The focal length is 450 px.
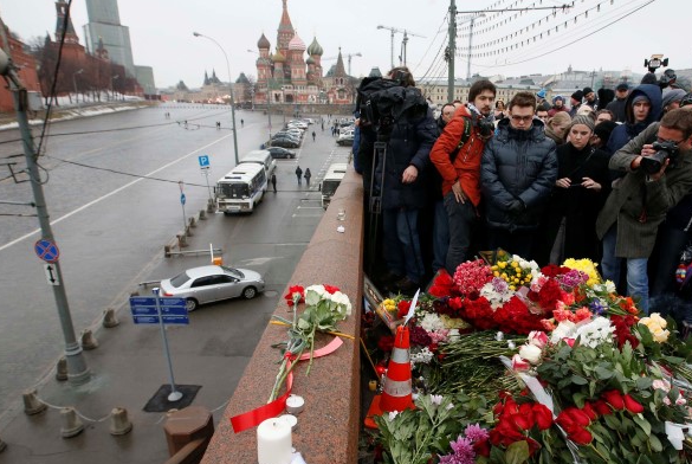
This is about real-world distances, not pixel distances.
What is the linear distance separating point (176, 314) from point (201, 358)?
269 centimetres

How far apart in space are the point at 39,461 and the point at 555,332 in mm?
10235

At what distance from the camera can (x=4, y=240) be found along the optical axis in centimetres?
2242

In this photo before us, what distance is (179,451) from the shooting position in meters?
3.29

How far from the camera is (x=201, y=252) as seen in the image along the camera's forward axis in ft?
67.0

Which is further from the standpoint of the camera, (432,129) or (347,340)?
(432,129)

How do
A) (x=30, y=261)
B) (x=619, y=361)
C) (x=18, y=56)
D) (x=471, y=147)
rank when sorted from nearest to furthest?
1. (x=619, y=361)
2. (x=471, y=147)
3. (x=30, y=261)
4. (x=18, y=56)

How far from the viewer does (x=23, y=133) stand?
9656mm

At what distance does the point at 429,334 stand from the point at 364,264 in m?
2.84

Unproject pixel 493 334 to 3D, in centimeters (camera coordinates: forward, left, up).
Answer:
(262, -89, -61)

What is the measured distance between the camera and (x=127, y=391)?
1096 centimetres

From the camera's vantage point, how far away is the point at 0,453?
9008mm

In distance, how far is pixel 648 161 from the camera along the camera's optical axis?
3.36 metres

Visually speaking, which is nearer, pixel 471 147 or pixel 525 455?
pixel 525 455

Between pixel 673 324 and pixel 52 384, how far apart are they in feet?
42.3

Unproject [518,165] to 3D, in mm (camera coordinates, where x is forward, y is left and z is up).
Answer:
(4118, -1609, 616)

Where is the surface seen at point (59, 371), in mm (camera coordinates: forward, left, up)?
(11357, 6811, -3362)

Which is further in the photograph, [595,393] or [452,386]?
[452,386]

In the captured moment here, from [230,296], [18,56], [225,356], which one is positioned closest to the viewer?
[225,356]

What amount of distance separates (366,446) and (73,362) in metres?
11.0

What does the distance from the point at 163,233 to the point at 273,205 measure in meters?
8.04

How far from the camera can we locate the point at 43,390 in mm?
11089

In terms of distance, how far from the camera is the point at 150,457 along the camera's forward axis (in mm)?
8668
